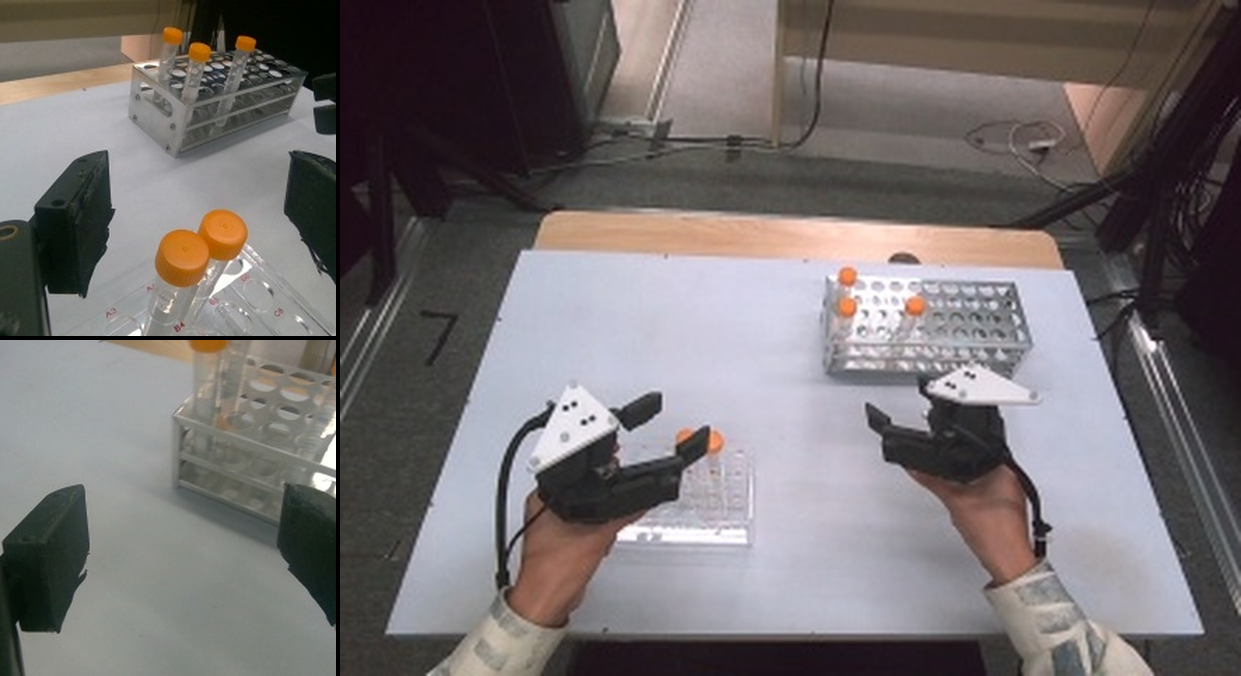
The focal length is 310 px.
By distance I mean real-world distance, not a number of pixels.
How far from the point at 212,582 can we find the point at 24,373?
1.127ft

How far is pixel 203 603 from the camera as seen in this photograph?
19.7 cm

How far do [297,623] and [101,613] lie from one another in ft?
0.40

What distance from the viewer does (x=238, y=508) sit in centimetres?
23.7

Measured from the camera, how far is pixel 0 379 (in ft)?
1.18

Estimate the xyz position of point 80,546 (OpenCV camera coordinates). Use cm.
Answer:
(-2.6, 1.1, 9.0)

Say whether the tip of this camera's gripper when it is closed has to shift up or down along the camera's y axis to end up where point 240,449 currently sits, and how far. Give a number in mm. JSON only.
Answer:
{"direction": "up", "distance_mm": 45}

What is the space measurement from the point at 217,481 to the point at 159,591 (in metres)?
0.09

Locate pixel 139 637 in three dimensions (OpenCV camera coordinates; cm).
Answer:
(-1.8, 7.8, 18.4)

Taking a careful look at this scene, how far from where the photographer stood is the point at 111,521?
237mm

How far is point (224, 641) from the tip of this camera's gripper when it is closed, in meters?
0.10

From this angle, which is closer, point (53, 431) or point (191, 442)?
point (191, 442)

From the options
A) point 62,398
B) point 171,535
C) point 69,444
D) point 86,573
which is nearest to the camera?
point 86,573

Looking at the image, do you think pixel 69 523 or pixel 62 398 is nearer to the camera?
pixel 69 523

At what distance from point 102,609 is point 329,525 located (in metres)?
0.15

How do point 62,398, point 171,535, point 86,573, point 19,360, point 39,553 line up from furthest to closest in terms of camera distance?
point 19,360 → point 62,398 → point 171,535 → point 86,573 → point 39,553

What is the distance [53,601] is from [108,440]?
24.2cm

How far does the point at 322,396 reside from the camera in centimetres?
21.2

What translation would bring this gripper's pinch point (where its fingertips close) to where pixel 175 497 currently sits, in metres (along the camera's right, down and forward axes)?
(0.000, -0.015, 0.139)

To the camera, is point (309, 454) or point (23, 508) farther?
point (23, 508)

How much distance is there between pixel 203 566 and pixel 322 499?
0.13 meters

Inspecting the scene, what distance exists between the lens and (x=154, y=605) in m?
0.20

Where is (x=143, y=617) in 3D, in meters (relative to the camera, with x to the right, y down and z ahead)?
(-0.016, 0.069, 0.191)

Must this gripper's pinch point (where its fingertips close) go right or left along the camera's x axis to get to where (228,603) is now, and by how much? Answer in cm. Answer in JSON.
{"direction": "right", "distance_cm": 3.3}

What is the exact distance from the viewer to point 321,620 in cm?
19.1

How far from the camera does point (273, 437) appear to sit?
0.19 meters

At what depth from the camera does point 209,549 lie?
22.2 cm
